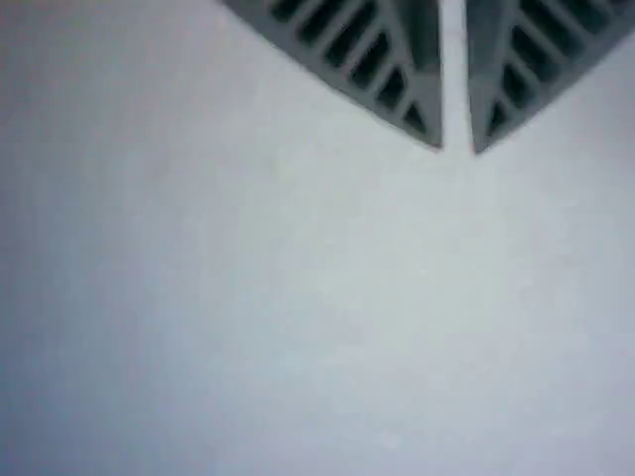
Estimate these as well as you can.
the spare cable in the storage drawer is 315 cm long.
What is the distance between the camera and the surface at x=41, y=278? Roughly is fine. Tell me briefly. I'd estimate 187 millimeters.
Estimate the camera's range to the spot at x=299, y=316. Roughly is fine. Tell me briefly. That's 187 millimeters.
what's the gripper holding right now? nothing
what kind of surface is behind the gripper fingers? a plain, pale surface
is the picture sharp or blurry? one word blurry
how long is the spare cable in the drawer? 315 cm
